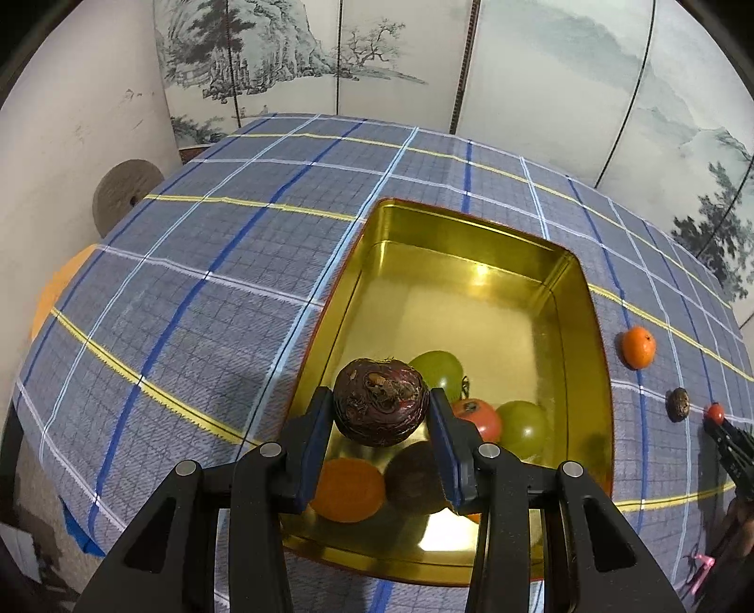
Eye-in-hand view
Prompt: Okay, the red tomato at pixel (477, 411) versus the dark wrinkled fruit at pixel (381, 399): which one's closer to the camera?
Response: The closer one is the dark wrinkled fruit.

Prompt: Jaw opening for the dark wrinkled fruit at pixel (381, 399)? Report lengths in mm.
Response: 36 millimeters or so.

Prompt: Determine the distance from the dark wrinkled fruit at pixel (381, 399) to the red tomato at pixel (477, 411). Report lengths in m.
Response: About 0.060 meters.

